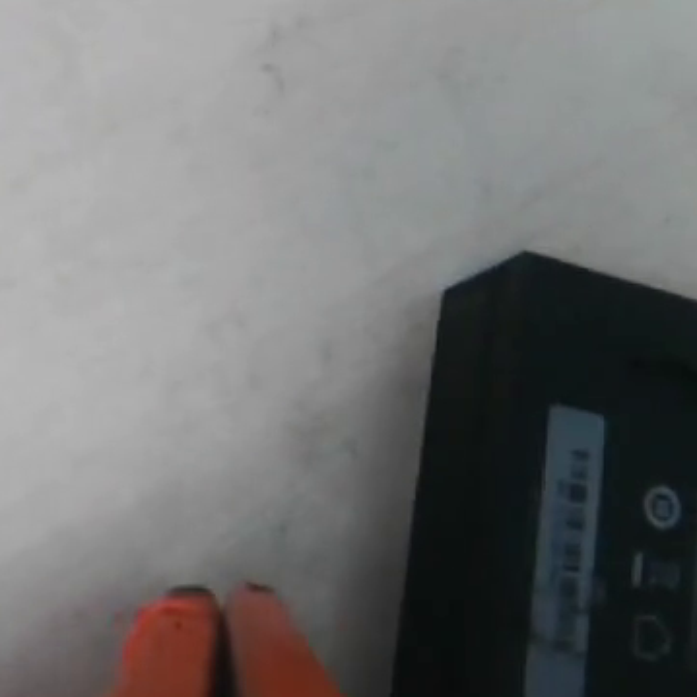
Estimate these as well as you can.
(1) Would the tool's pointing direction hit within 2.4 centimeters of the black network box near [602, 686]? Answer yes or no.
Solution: No
